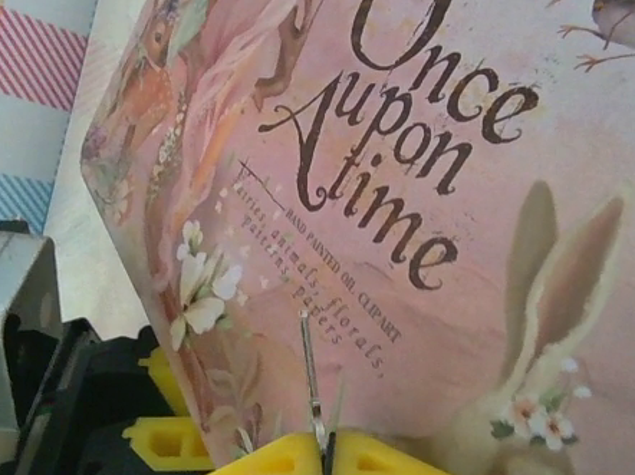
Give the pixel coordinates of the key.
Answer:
[313, 382]

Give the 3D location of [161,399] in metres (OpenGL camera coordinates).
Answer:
(-0.055, -0.057, -0.197)

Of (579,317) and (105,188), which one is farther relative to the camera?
(105,188)

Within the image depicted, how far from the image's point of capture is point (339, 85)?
13.3cm

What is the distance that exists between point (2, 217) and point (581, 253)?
0.696 meters

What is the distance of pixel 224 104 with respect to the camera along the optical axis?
17.1 centimetres

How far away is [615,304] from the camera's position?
7.6 cm

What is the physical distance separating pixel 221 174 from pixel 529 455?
0.114 meters

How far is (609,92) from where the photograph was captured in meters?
0.086

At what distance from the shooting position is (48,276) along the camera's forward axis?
0.168 meters

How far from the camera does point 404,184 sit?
0.112 metres

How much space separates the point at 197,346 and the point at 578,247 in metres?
0.114

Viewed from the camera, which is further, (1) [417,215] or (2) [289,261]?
(2) [289,261]

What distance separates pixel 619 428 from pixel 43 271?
0.497 ft

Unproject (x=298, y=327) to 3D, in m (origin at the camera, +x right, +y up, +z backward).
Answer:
(-0.005, -0.021, -0.133)

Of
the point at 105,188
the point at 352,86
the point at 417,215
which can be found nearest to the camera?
the point at 417,215

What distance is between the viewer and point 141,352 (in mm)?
200

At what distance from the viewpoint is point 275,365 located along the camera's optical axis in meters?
0.139
